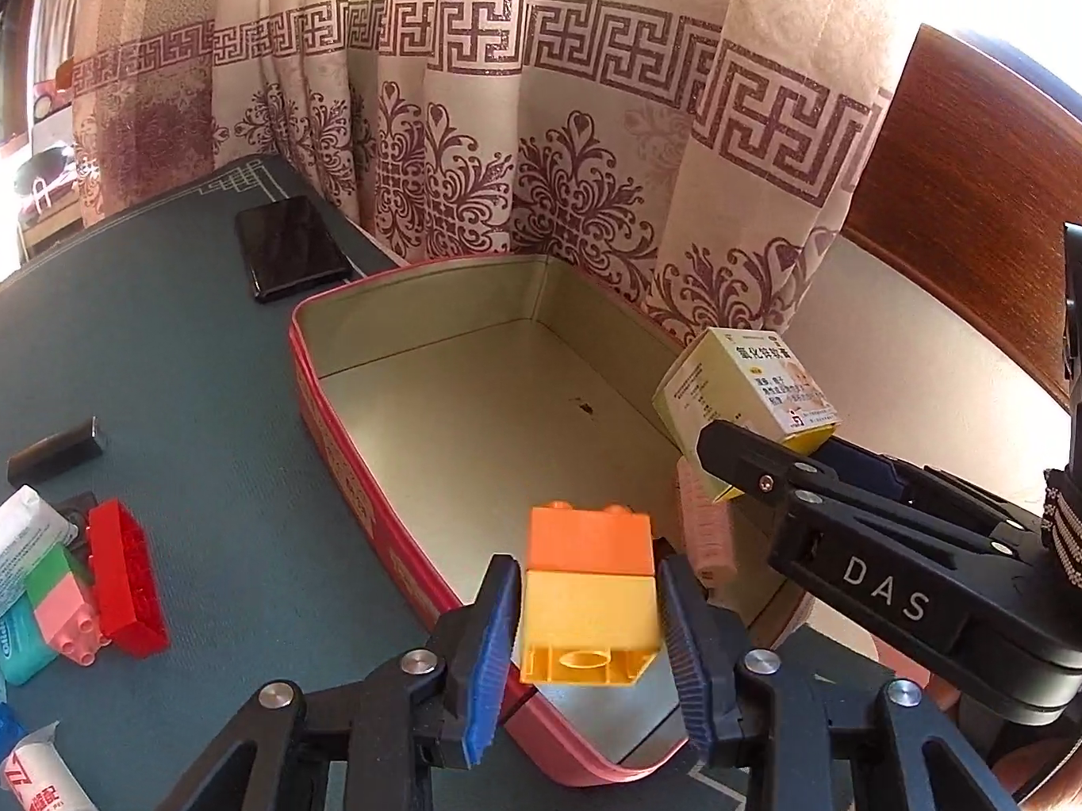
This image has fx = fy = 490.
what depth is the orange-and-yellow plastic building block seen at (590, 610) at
About 9.7 centimetres.
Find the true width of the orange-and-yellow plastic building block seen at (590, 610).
About 2.8 centimetres.
